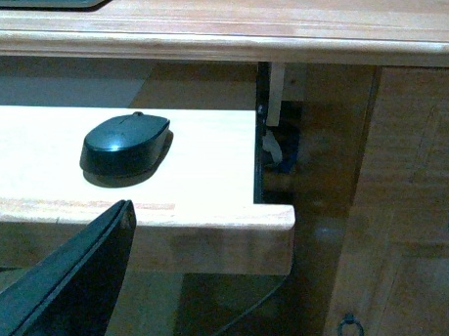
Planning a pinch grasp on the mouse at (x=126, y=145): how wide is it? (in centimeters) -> 6.1 cm
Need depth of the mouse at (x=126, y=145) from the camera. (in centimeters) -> 29.5 cm
